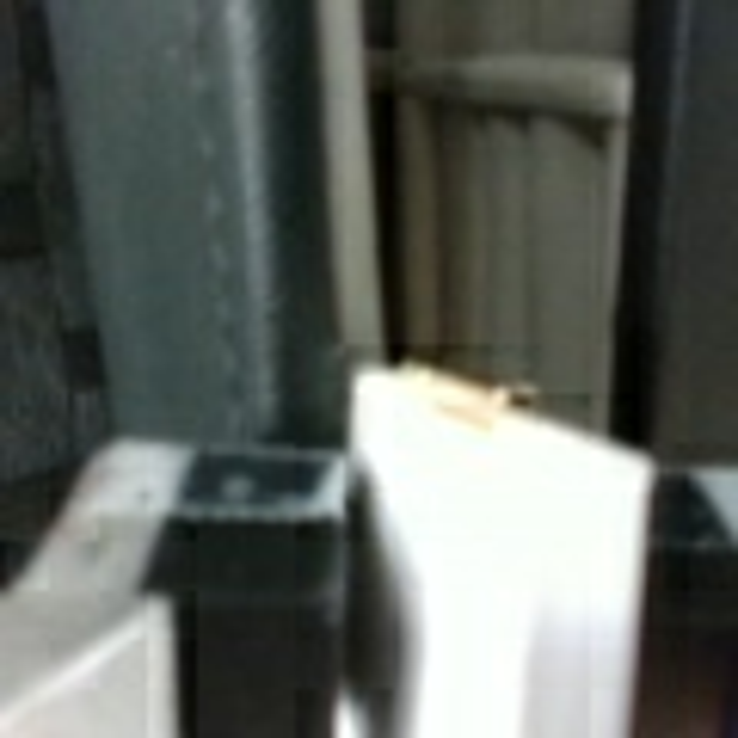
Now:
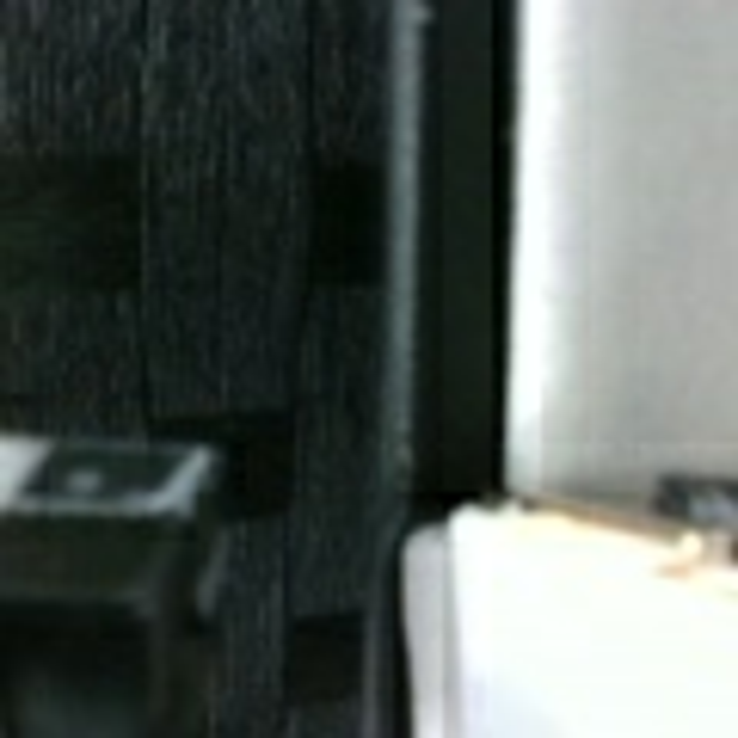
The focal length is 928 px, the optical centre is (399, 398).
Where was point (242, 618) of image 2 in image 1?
out of view
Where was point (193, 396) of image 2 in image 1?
out of view
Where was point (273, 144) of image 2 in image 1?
out of view
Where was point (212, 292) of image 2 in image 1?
out of view
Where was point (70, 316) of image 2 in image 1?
out of view
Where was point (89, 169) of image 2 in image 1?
out of view
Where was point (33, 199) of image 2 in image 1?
out of view
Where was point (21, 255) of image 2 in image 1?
out of view
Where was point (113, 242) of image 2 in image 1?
out of view
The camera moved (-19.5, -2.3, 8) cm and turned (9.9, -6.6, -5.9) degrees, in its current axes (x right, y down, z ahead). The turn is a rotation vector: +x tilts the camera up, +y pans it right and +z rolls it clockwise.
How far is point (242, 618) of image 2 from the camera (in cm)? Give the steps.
In image 1: out of view, so can't triangulate
Depth by eye ≈ 24.2 cm
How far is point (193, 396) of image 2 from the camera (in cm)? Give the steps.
In image 1: out of view, so can't triangulate
Depth by eye ≈ 21.5 cm
